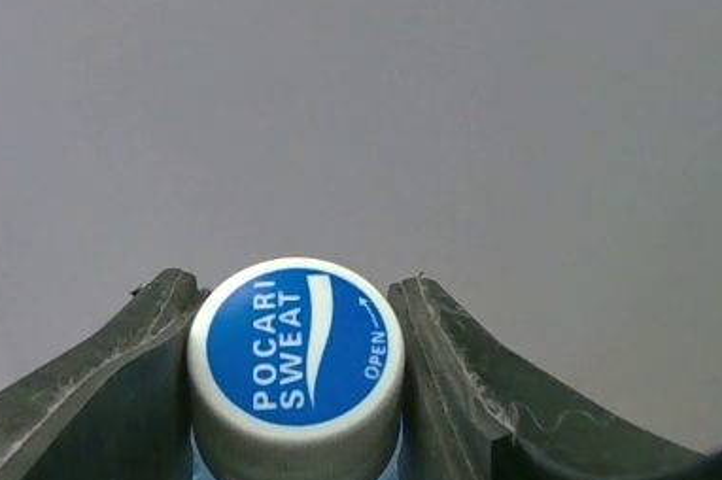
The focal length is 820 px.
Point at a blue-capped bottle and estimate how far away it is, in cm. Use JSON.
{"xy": [293, 342], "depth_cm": 11.2}
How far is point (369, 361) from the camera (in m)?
0.110
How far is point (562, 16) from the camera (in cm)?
59.8
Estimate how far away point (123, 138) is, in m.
0.676
